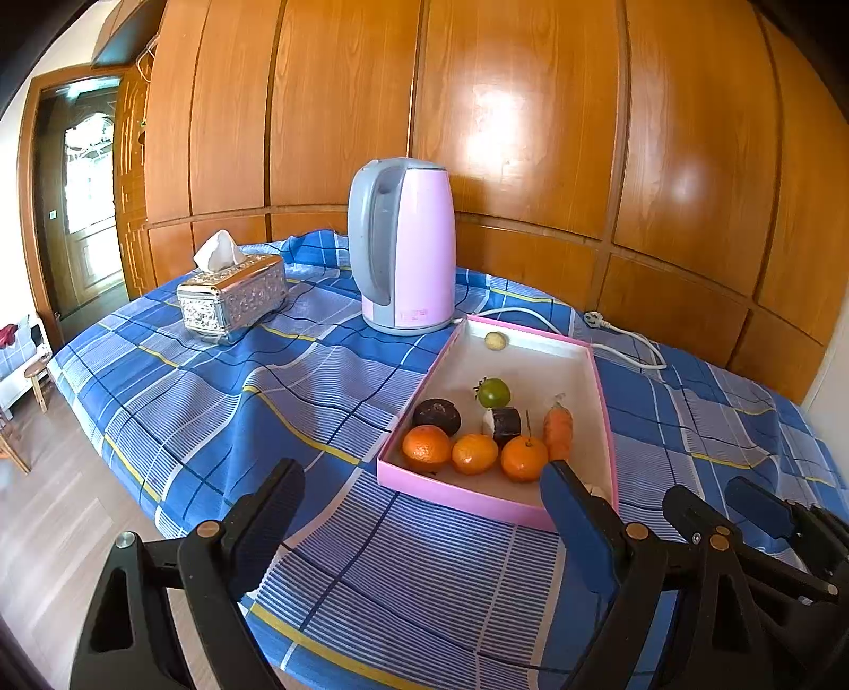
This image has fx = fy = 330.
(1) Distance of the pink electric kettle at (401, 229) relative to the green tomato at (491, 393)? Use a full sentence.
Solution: The green tomato at (491, 393) and the pink electric kettle at (401, 229) sit about 8.9 in from each other.
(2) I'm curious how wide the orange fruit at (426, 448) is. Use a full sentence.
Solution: Width-wise, the orange fruit at (426, 448) comes in at 1.4 in.
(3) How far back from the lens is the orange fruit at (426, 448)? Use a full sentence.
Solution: Along the camera's viewing axis, the orange fruit at (426, 448) is 9.5 in out.
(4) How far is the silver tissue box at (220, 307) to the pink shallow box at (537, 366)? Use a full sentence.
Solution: The 3D distance between the silver tissue box at (220, 307) and the pink shallow box at (537, 366) comes to 17.5 in.
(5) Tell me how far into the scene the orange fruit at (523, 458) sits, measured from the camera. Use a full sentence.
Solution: The orange fruit at (523, 458) appears at a camera distance of 9.4 in.
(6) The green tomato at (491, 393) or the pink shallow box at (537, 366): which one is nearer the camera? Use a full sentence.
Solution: Checking the green tomato at (491, 393) against the pink shallow box at (537, 366), the one with less depth is the green tomato.
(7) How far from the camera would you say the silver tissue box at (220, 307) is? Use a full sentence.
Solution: The silver tissue box at (220, 307) sits 15.4 in from the camera.
